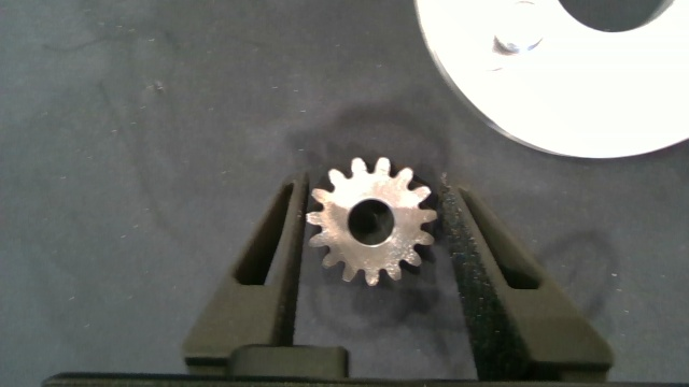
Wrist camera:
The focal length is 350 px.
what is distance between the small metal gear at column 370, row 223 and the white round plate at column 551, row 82 8.1 cm
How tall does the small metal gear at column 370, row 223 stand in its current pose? 1.8 cm
